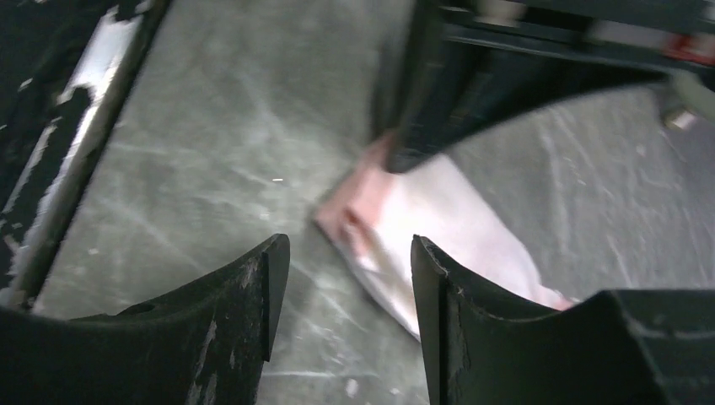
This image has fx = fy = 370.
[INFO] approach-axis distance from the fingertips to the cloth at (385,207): 1.3 inches
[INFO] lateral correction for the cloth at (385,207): right
